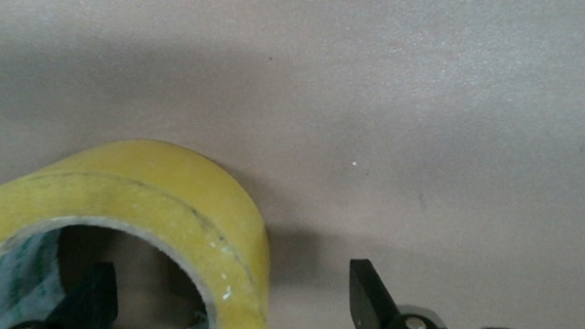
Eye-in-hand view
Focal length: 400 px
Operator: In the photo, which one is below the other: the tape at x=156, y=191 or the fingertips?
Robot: the fingertips
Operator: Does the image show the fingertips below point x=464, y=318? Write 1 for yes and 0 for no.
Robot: 0
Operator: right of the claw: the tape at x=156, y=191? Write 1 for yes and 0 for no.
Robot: 0
